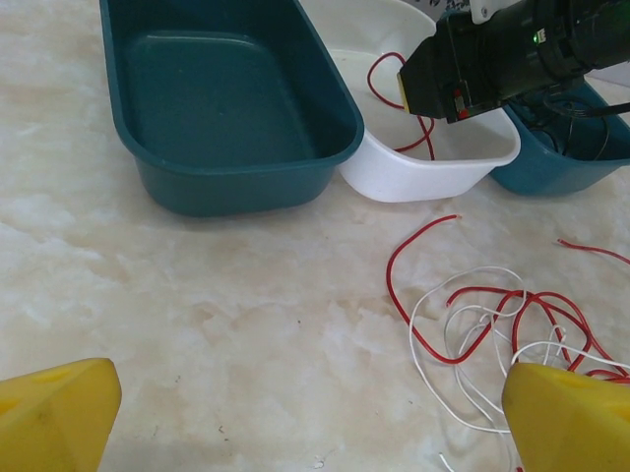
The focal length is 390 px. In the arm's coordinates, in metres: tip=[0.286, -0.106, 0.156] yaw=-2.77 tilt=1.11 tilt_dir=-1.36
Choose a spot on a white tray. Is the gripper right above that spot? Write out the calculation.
White tray: at (359, 29)
Going straight down, the gripper lands at: (228, 453)
Offset right in the picture ≈ 0.087 m
Offset up in the picture ≈ 0.420 m
Picture right, in the arm's axes = (cos(yaw), sin(yaw)) = (cos(-2.77), sin(-2.77)) = (-0.932, -0.363)
Picture up, in the arm's axes = (-sin(yaw), cos(yaw)) = (0.363, -0.932)
Move = offset right × picture right + offset up × picture up = 0.087 × (-0.932, -0.363) + 0.420 × (0.363, -0.932) = (0.071, -0.423) m
Target = tip + move = (0.286, -0.106) + (0.071, -0.423) = (0.357, -0.529) m
Length of the move = √(0.071² + (-0.423)²) = 0.429 m
Lined up (within 0.02 m)? 0.429 ≥ 0.02, so no
